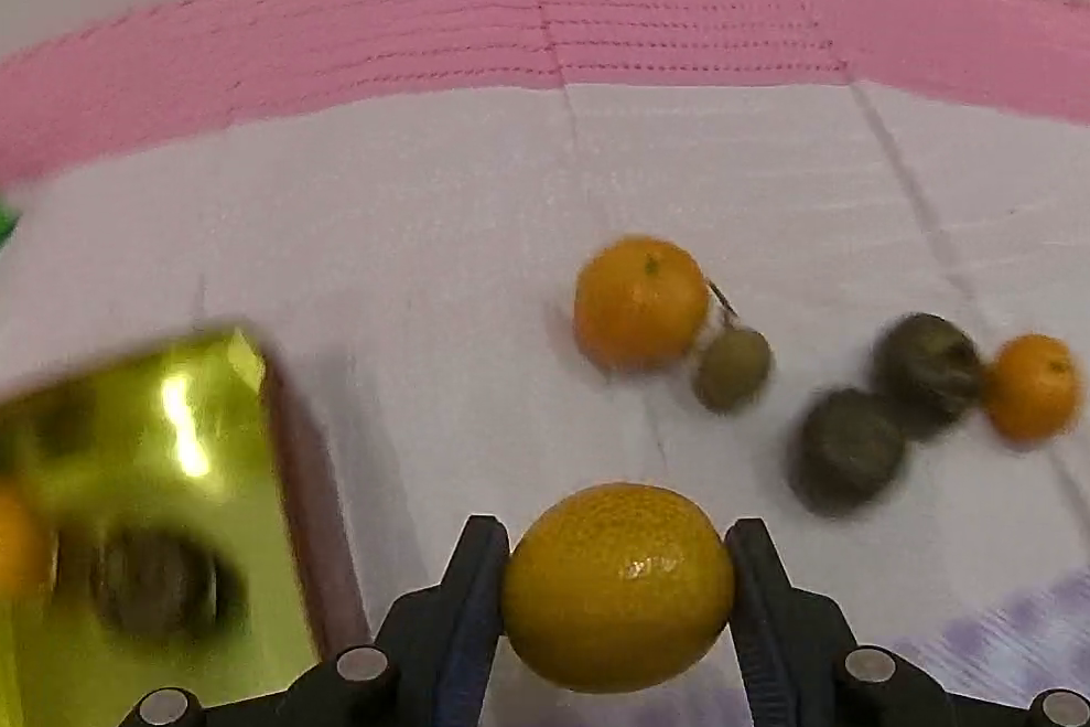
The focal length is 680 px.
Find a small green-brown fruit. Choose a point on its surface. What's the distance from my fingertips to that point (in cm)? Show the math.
Where the fingertips would meet: at (608, 536), depth ~ 13.1 cm
Small green-brown fruit: at (732, 369), depth ~ 21.8 cm
Forward = object depth - fingertip depth = 21.8 - 13.1 = 8.7 cm
Right of the fingertips ~ 4.0 cm
Down from the fingertips ~ -3.2 cm
Straight-line distance = sqrt(forward**2 + right**2 + down**2) = sqrt(8.7**2 + 4.0**2 + (-3.2)**2) = 10.1 cm
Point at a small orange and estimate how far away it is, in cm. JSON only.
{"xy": [1035, 388], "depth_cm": 21.5}
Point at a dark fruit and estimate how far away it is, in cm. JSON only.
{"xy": [153, 584], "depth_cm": 15.6}
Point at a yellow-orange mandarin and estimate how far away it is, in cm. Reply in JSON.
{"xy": [618, 589], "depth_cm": 9.9}
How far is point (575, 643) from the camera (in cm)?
9.9
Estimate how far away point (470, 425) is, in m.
0.22
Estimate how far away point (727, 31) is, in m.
0.34
